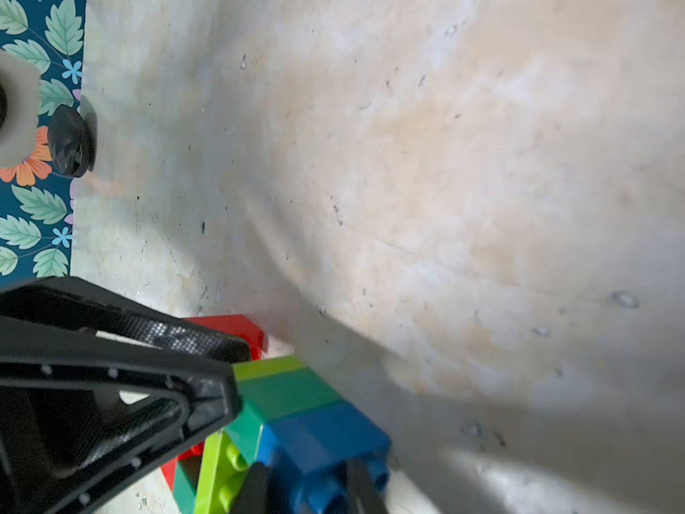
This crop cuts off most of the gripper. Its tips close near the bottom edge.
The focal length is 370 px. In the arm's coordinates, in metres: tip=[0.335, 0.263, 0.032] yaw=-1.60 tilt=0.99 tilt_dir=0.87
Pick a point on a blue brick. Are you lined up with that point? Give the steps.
Blue brick: pixel (323, 435)
Spot straight below the gripper: (299, 482)
Error right in the image ≈ 0.003 m
Error up in the image ≈ 0.011 m
Image right, in the arm's axes = (cos(yaw), sin(yaw)) = (cos(-1.60), sin(-1.60)) = (-0.029, -1.000)
Image up, in the arm's axes = (-sin(yaw), cos(yaw)) = (1.000, -0.029)
Move = error right × image right + error up × image up = 0.003 × (-0.029, -1.000) + 0.011 × (1.000, -0.029) = (0.011, -0.003) m
Target = tip + move = (0.335, 0.263) + (0.011, -0.003) = (0.346, 0.260) m
Length of the move = √(0.011² + (-0.003)²) = 0.011 m
Lined up (within 0.02 m)? 0.011 < 0.02, so yes
